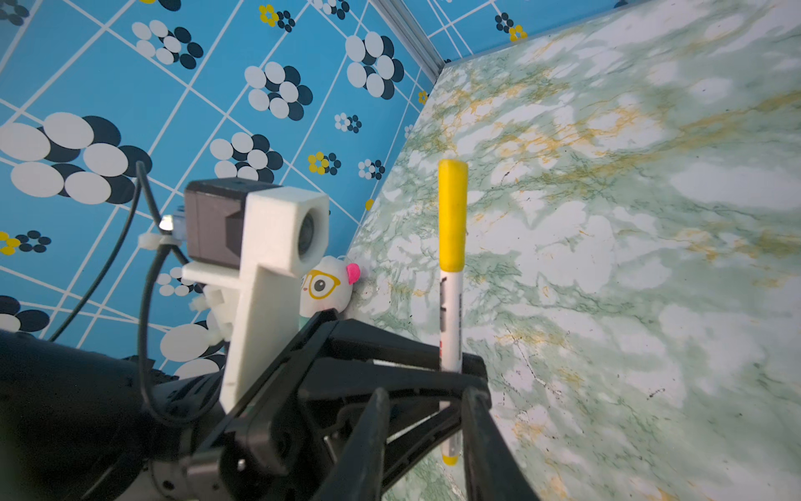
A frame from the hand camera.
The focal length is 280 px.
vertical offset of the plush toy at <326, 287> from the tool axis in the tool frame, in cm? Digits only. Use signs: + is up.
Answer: -19.7
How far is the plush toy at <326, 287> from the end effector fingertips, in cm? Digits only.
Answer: 43.3
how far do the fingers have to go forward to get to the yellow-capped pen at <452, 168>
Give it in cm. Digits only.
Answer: 4.6
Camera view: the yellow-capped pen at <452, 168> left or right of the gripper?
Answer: right
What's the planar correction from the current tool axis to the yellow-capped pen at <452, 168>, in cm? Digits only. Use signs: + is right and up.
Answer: [1.3, 6.5]
